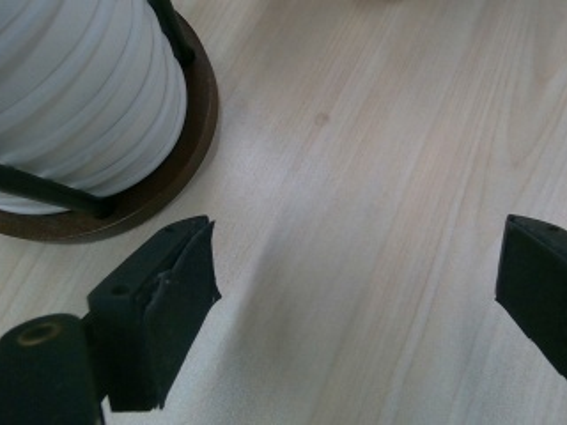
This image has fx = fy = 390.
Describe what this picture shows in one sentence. A white ribbed object on a round dark brown base, with dark posts beside it, sits on a pale wood-grain surface, with black gripper fingers at the lower left and right edges.
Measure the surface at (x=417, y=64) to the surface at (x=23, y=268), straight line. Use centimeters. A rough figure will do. Approximately 18 centimeters
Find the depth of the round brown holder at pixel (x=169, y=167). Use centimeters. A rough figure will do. Approximately 15 centimeters
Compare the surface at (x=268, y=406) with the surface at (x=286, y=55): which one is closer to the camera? The surface at (x=268, y=406)
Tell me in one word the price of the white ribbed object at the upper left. Unknown
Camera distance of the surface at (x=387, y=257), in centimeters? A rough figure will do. Approximately 15 centimeters
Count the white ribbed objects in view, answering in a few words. Just one
